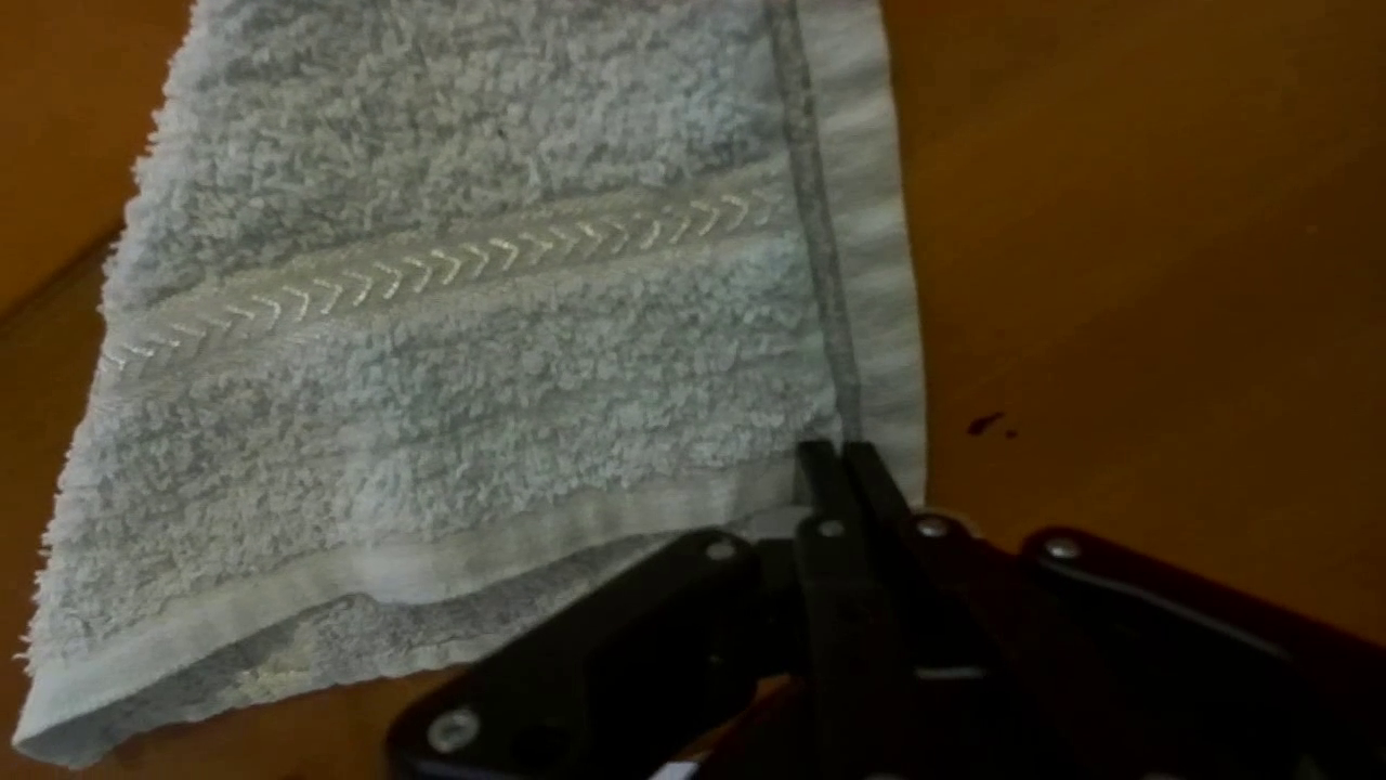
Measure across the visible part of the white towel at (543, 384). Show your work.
Actual size ≈ 17.0 cm
Edge pixels: (93, 384), (923, 384)
Size in pixels = 923 - 93 = 830 px
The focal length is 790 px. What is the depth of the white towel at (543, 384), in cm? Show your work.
Distance = focal length * actual size / size in pixels = 790 * 17.0 / 830 = 16.2 cm
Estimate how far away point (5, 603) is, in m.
0.193
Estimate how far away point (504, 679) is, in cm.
9.3
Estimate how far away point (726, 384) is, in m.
0.168
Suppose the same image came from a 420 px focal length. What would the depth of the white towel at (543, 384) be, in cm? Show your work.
Distance = focal length * actual size / size in pixels = 420 * 17.0 / 830 = 8.6 cm
